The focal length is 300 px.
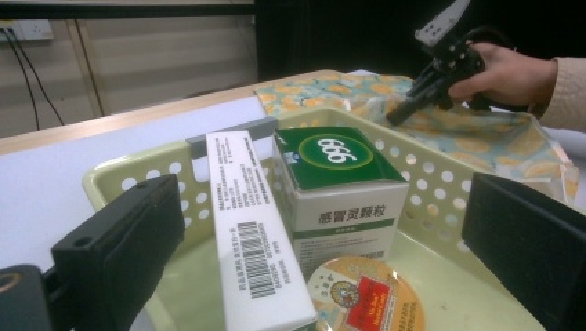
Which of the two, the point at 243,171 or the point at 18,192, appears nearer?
the point at 243,171

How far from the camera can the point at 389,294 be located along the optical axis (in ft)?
0.603

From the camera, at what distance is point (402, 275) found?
22.8 centimetres

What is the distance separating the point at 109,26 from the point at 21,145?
3.738 feet

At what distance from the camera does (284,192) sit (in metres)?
0.209

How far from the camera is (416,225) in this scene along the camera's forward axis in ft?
0.829

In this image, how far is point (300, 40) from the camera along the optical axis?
1408 mm

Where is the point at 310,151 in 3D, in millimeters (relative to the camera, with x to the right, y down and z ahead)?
(12, -11, 217)

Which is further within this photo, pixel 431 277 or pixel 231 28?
pixel 231 28

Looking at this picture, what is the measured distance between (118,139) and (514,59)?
506 millimetres

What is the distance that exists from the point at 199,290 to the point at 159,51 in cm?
151.1

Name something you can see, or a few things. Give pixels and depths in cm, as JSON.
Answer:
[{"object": "round tin", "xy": [362, 295], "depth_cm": 18.2}, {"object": "green box", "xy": [339, 186], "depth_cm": 18.3}, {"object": "bag", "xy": [485, 142], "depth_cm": 40.9}, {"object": "long white box", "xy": [252, 242], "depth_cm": 12.0}, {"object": "basket", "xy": [420, 186], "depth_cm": 24.1}]

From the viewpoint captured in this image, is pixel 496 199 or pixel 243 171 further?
pixel 243 171

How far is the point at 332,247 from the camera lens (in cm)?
20.7

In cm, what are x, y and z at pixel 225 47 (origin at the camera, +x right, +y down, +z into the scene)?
(-37.9, -66.9, 168.7)

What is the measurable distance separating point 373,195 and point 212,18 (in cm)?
165.1

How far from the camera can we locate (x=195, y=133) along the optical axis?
400mm

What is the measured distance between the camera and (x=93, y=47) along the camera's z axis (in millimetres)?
1250
